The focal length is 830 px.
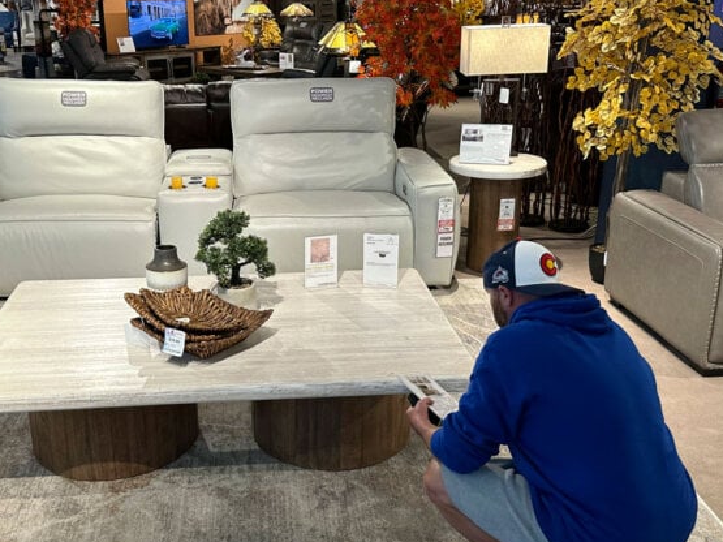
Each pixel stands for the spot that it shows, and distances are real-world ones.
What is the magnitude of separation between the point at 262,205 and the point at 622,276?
167cm

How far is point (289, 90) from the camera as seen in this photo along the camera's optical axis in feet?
14.0

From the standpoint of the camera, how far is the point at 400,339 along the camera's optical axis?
252 cm

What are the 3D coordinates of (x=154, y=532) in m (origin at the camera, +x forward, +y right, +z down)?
(2.27, -0.57, 0.72)

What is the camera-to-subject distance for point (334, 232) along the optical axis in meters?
3.76

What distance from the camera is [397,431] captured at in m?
2.65

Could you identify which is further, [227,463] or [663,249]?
[663,249]

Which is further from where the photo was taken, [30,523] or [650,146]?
[650,146]

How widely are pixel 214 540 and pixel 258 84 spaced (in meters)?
2.66

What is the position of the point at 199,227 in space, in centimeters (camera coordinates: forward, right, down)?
(381, -75, -20)

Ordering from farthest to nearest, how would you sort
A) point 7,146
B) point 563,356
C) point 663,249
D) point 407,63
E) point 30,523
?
point 407,63 → point 7,146 → point 663,249 → point 30,523 → point 563,356

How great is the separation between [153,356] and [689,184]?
2464mm

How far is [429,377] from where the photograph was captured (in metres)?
2.27

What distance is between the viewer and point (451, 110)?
34.6 feet

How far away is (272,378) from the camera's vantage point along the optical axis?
2.25 m

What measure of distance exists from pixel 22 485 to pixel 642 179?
345 centimetres

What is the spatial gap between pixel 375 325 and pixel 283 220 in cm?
128

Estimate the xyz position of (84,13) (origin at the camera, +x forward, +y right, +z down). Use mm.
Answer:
(10125, -3444, -3194)

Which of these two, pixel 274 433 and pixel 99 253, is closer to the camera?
pixel 274 433

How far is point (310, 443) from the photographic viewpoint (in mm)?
2576

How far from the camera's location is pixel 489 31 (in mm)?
4173

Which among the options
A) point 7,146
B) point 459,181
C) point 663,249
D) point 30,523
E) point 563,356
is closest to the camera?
point 563,356

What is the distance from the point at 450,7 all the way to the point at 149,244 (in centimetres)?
246
